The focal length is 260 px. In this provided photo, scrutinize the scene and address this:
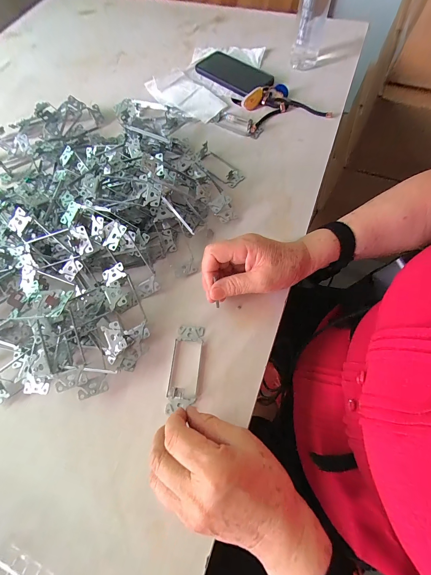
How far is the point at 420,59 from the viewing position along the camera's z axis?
2.006 feet

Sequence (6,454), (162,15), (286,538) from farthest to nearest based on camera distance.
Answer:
(162,15) > (6,454) > (286,538)

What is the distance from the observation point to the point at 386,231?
0.317 metres

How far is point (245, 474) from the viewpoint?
0.202 m

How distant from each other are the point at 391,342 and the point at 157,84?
610 mm

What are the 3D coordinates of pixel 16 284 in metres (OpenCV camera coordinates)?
(-0.265, -0.004, 0.341)

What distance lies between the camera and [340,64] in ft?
1.717

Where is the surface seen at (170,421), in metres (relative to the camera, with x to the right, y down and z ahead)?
(-0.041, 0.123, 0.235)

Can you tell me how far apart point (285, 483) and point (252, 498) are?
36 mm

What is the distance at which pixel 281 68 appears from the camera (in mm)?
519

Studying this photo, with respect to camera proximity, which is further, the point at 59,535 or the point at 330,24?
the point at 330,24

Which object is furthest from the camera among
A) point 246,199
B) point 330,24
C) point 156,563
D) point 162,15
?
point 162,15

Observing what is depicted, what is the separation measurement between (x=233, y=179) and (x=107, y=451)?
42.3 cm

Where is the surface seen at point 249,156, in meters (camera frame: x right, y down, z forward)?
(0.061, -0.231, 0.452)

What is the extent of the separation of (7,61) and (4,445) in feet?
2.601

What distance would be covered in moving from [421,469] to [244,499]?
12.4cm

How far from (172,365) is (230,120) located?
0.445 metres

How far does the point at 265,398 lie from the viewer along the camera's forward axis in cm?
45.8

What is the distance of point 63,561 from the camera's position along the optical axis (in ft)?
0.836

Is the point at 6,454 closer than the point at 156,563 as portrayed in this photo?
No

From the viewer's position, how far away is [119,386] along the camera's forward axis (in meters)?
0.311

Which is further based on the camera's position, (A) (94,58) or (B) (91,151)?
(A) (94,58)

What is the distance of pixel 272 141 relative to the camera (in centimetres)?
46.3
